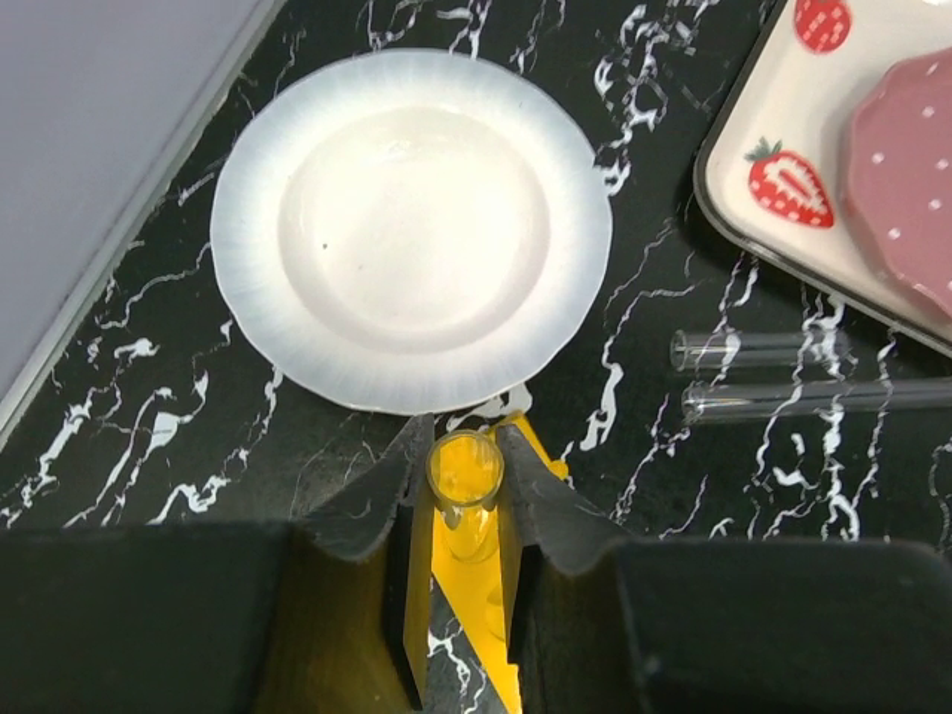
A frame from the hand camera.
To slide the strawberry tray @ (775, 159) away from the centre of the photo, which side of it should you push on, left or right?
left
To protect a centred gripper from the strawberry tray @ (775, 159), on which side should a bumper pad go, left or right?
right
